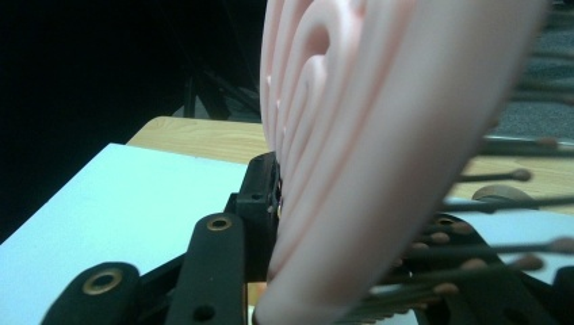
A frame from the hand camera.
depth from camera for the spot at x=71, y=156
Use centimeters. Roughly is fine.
96 centimeters
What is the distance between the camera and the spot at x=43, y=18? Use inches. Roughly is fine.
34 inches
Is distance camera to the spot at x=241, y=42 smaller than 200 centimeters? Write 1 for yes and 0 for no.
1
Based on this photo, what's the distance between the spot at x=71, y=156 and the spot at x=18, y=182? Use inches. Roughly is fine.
6 inches
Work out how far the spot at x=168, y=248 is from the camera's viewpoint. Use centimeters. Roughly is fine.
30 centimeters
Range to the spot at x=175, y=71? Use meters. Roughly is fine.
1.39 meters
